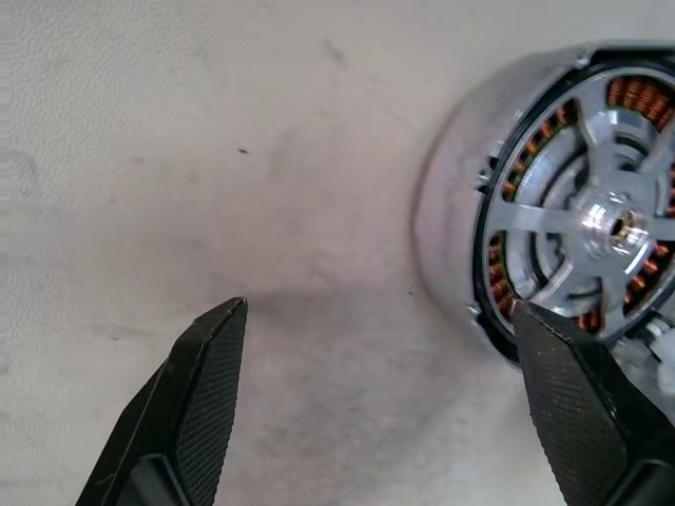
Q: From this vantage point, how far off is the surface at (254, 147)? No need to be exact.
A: 4 inches.
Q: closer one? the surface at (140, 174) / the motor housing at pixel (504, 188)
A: The surface at (140, 174).
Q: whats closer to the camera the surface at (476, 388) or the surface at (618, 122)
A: The surface at (618, 122).
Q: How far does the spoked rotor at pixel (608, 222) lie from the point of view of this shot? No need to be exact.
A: 5 inches.
